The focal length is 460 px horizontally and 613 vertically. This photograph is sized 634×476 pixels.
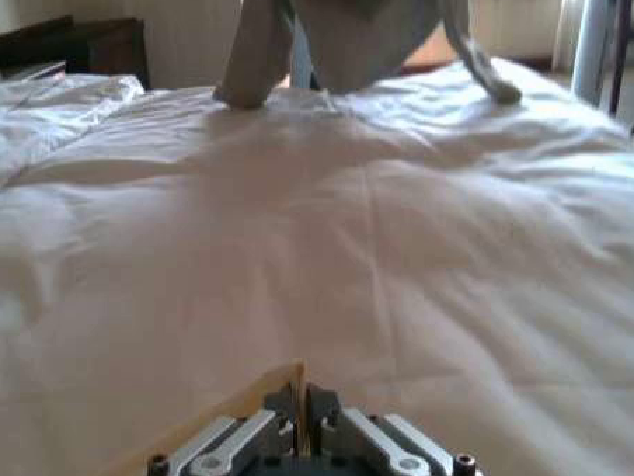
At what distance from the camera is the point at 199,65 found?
2.873 meters

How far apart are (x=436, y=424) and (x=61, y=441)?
274 millimetres

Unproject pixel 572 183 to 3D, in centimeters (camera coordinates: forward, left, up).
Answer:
(60.4, -31.8, 5.1)

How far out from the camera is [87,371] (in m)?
0.377

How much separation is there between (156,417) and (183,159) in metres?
0.510

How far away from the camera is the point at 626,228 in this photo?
50.3cm

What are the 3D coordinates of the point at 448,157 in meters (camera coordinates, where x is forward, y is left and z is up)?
(0.708, -0.194, 0.090)

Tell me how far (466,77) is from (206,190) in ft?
2.247

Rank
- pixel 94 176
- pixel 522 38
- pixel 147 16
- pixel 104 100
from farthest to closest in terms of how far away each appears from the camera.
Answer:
pixel 522 38 > pixel 147 16 > pixel 104 100 > pixel 94 176

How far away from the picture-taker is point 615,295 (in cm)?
41.6

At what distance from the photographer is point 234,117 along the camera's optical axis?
3.252 ft

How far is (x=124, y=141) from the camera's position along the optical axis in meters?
0.861

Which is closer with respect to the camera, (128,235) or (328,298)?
(328,298)

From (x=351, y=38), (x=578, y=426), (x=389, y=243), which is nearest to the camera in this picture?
(x=578, y=426)

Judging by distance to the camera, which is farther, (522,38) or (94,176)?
(522,38)

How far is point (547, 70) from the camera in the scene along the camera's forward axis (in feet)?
12.789

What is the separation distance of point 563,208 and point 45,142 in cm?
86.4

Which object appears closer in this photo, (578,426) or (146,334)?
(578,426)

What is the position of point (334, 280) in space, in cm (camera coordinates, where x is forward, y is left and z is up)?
(46.1, -1.7, -3.2)

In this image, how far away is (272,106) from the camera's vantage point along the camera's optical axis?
1047mm

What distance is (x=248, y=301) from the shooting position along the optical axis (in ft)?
1.453

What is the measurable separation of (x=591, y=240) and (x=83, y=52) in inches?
88.82

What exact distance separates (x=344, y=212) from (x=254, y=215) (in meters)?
0.117
